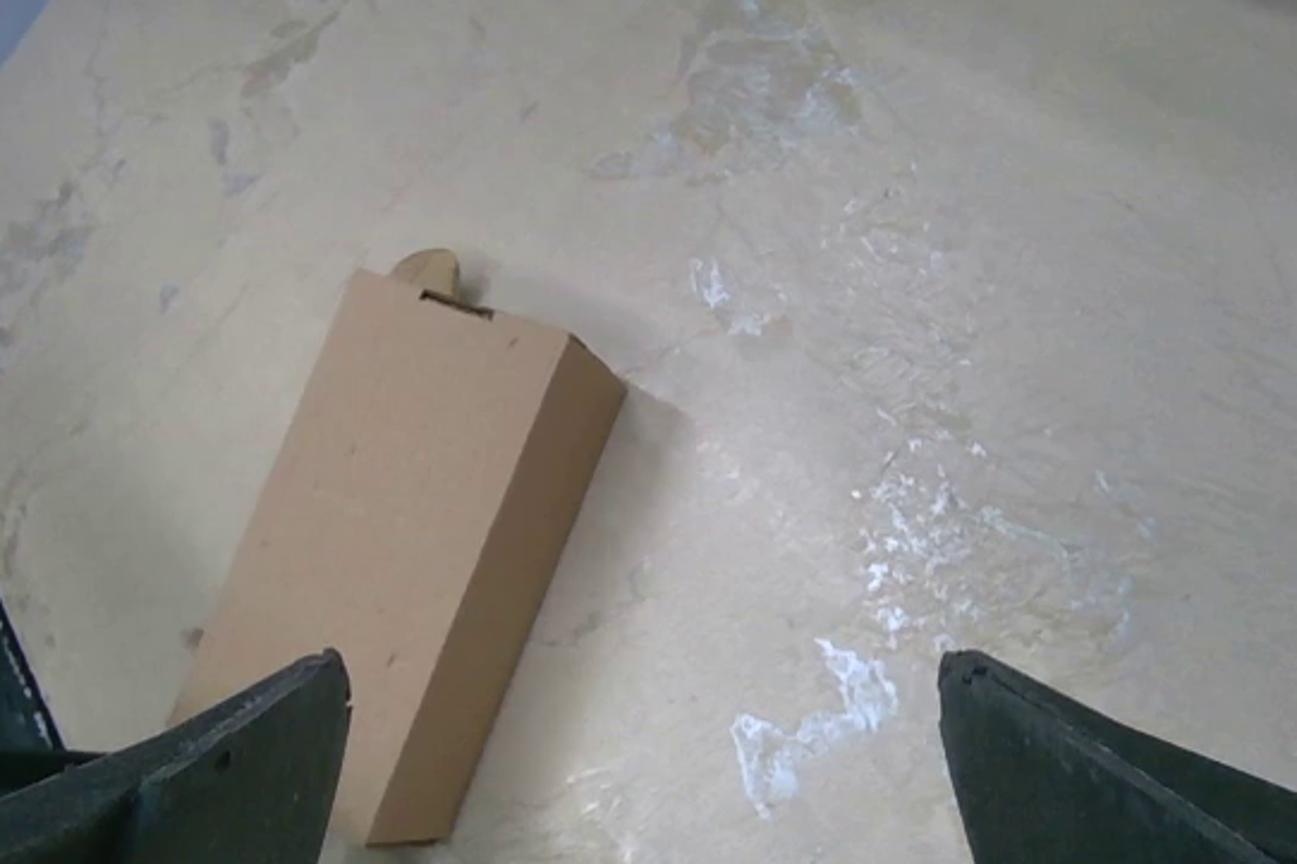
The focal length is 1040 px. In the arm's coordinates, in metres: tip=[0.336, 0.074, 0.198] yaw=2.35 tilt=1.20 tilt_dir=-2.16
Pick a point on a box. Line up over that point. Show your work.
Box: at (396, 558)
Going straight down, the gripper lands at: (939, 738)
Offset right in the image: about -0.164 m
Offset up in the image: about 0.061 m
Image right, in the arm's axes = (cos(yaw), sin(yaw)) = (cos(2.35), sin(2.35)) = (-0.703, 0.711)
Image up, in the arm's axes = (-sin(yaw), cos(yaw)) = (-0.711, -0.703)
Move = offset right * image right + offset up * image up = -0.164 * (-0.703, 0.711) + 0.061 * (-0.711, -0.703) = (0.072, -0.159) m
New position = tip + move = (0.336, 0.074) + (0.072, -0.159) = (0.408, -0.085) m
Length of the move = sqrt(0.072^2 + (-0.159)^2) = 0.175 m
Lined up already (within 0.02 m)? 0.175 >= 0.02, so no
